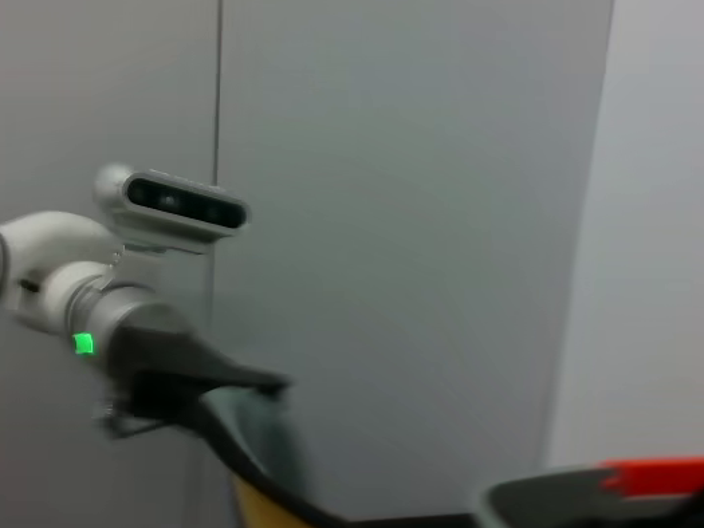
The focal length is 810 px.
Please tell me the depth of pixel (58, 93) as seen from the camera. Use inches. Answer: 26.8
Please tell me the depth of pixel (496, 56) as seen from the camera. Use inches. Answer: 31.1
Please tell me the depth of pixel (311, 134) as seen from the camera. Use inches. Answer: 29.6
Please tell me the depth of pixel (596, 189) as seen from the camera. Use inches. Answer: 33.2
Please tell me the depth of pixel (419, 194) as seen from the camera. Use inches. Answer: 31.3
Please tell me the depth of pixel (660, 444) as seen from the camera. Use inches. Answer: 29.3
